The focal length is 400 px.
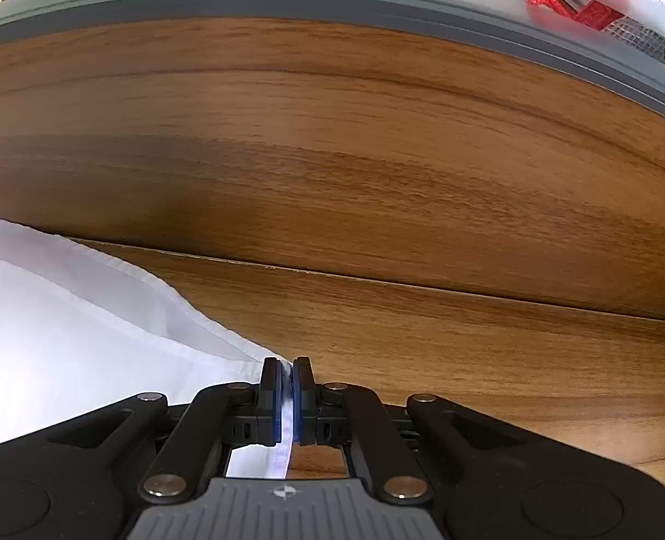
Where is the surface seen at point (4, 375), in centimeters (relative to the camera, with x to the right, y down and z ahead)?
(-15.8, 5.2, 14.4)

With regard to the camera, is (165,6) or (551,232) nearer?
(165,6)

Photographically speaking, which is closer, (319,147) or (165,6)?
(165,6)

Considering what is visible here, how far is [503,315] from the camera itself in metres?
0.199

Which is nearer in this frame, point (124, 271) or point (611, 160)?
point (611, 160)

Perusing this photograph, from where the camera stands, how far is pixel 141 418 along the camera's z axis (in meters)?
0.073

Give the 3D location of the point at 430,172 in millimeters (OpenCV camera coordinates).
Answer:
(38, -37, 149)

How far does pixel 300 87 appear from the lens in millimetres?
125

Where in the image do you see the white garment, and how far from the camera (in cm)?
(39, 338), 15.8 cm

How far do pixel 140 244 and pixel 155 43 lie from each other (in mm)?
125

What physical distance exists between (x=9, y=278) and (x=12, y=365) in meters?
0.054

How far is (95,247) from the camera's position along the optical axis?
0.678ft

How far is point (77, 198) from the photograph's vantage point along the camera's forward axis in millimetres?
180

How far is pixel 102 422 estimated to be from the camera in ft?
0.230

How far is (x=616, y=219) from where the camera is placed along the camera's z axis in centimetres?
15.1

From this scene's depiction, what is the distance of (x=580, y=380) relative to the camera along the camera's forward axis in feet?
0.593

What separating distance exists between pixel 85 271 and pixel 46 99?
0.304ft

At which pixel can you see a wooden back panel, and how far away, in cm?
(298, 147), 14.6 cm

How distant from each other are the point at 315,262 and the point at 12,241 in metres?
0.182
